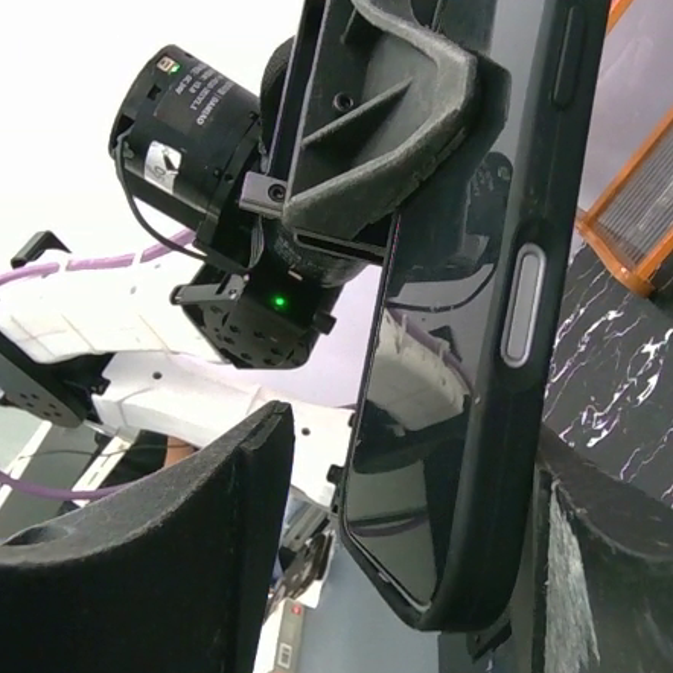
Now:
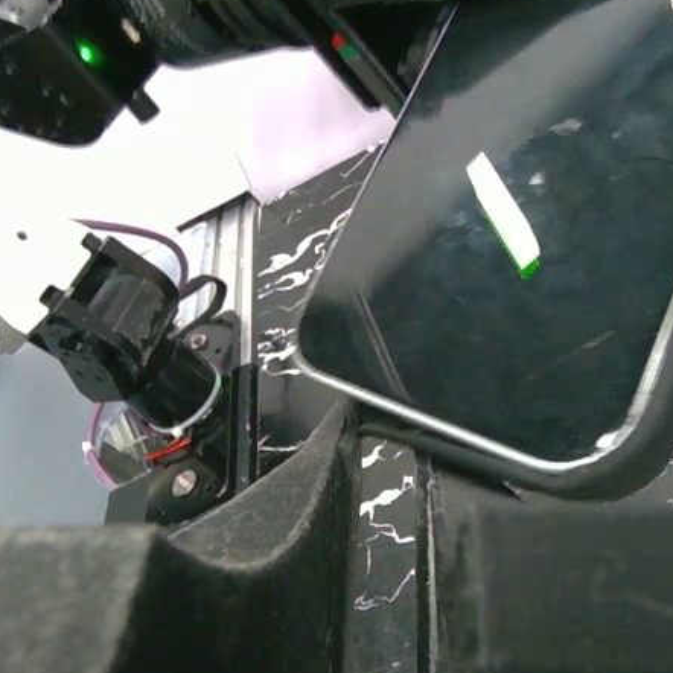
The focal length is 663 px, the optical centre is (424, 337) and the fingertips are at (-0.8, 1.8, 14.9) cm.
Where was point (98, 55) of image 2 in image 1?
[285, 300]
